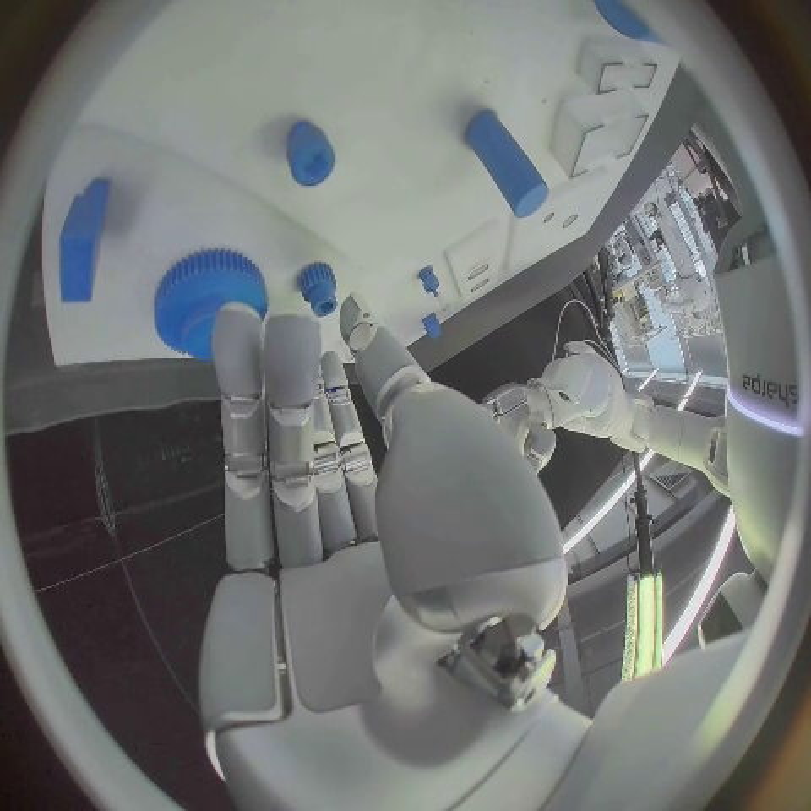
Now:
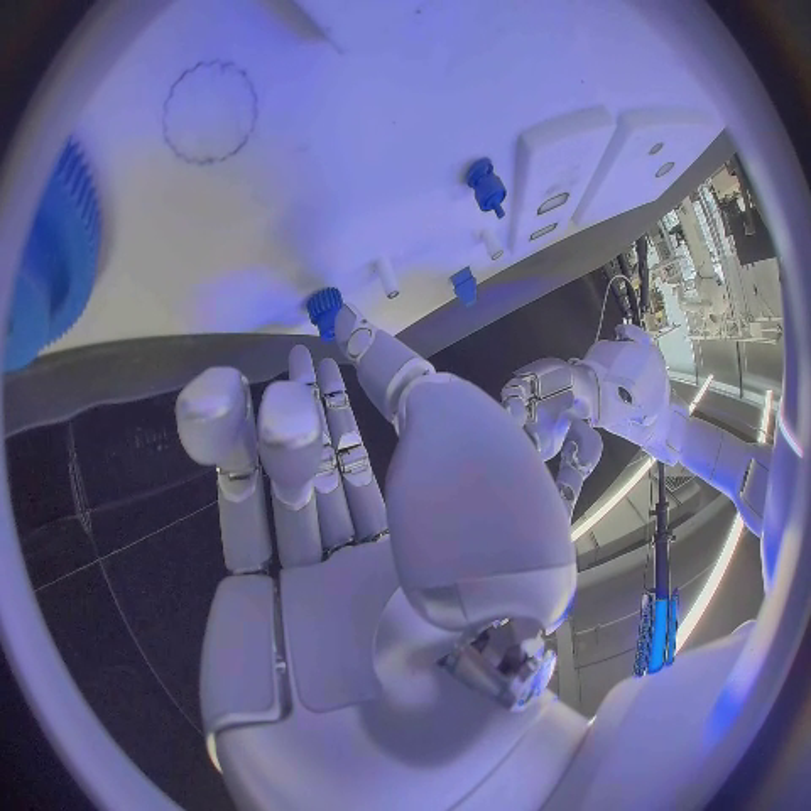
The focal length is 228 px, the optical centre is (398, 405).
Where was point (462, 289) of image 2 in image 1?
[430, 327]
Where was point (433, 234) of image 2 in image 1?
[404, 302]
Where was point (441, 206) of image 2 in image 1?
[407, 290]
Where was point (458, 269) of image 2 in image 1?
[426, 315]
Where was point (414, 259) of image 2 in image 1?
[395, 316]
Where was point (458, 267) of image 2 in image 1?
[426, 313]
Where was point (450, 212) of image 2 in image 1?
[412, 291]
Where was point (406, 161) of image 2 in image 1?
[386, 279]
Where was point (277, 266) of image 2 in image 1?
[324, 327]
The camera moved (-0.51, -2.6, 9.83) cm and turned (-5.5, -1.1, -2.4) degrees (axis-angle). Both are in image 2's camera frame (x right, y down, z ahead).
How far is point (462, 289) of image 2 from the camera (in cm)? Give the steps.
Same point in image 1: (430, 327)
Lens distortion: too large to triangulate
Depth ≈ 18.1 cm
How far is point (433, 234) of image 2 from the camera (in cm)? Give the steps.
Same point in image 1: (404, 302)
Lens distortion: too large to triangulate
Depth ≈ 11.6 cm
